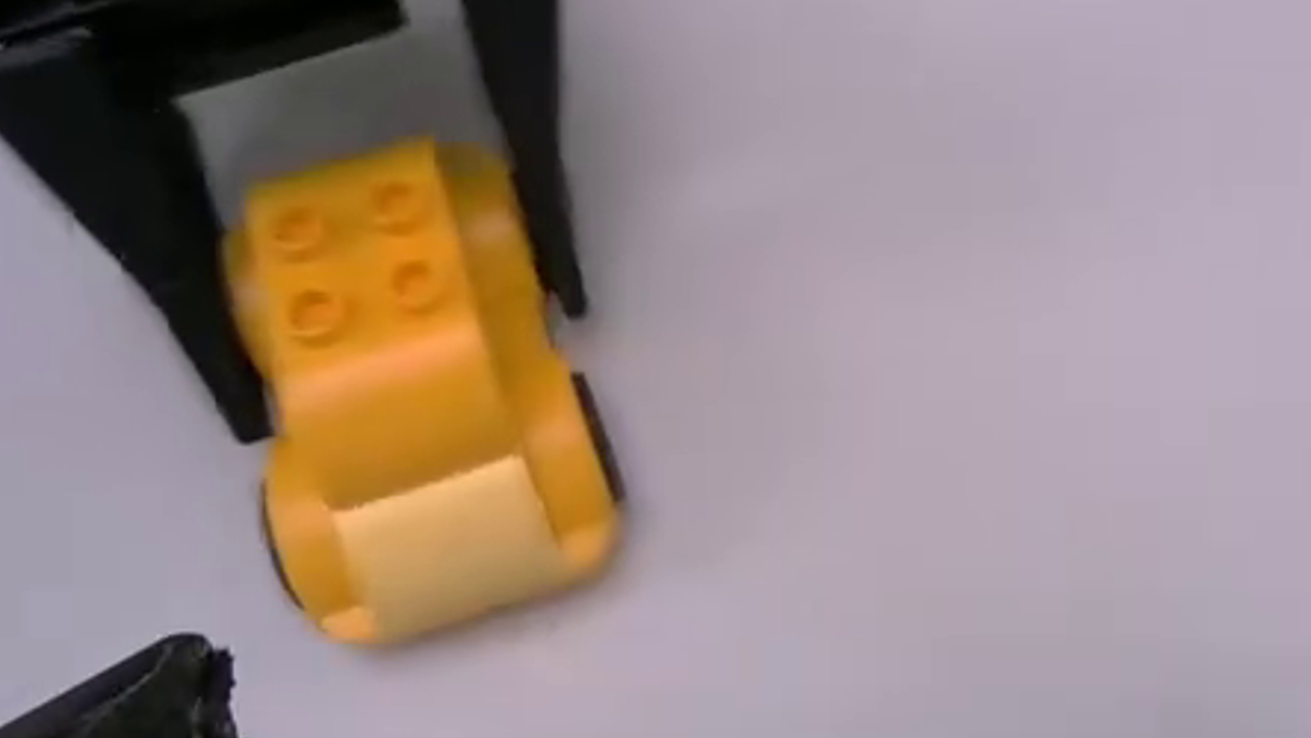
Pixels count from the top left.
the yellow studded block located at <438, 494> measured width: 4.7 centimetres
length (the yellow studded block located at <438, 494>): 8.3 centimetres
